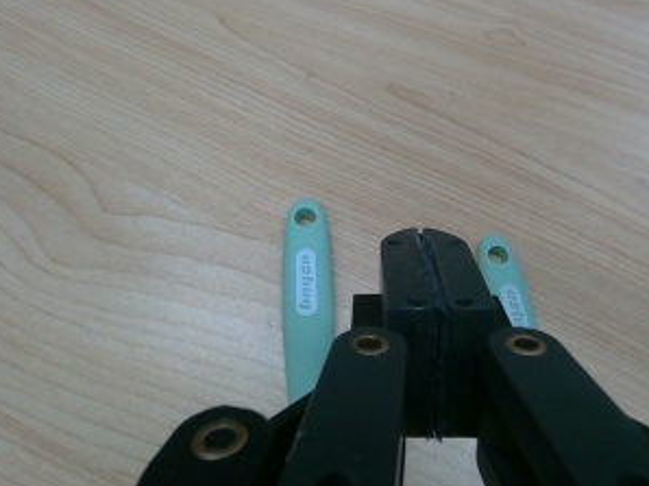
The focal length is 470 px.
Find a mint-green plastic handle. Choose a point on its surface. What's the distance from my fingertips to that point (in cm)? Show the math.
Where the fingertips would meet: at (417, 273), depth ~ 11.2 cm
Mint-green plastic handle: at (308, 327), depth ~ 15.7 cm
Ahead = object depth - fingertip depth = 15.7 - 11.2 = 4.5 cm
Right of the fingertips ~ -3.3 cm
Down from the fingertips ~ 2.1 cm
Total distance = sqrt(ahead**2 + right**2 + down**2) = sqrt(4.5**2 + (-3.3)**2 + 2.1**2) = 6.0 cm
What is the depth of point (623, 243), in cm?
18.7
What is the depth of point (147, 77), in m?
0.209
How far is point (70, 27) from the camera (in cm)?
22.0
